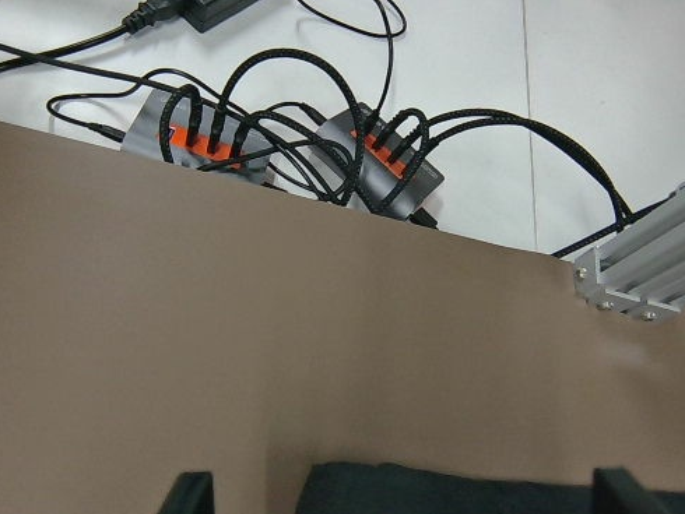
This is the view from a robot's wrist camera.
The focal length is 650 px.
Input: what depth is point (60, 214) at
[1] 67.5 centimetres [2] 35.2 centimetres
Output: 2
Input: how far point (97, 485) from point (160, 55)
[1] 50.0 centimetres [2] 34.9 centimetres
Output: 2
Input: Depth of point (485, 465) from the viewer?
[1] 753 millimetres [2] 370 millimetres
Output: 2
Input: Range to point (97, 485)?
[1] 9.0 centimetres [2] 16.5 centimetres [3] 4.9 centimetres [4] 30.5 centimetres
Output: 4
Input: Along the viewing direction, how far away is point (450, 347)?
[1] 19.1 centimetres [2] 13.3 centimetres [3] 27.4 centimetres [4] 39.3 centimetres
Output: 4
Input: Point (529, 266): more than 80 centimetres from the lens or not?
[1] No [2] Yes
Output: 1
